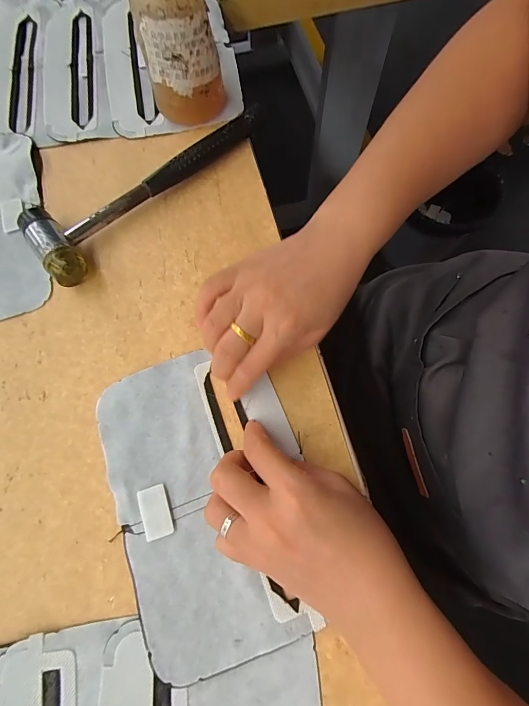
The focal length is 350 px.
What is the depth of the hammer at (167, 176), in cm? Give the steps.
Edges: (16, 223), (258, 113)
Real size across the view ≈ 23.5 cm
Apparent size = √((258 − 16)² + (223 − 113)²) = 266 px
Depth = focal length × real size / apparent size = 350 × 23.5 / 266 = 30.9 cm
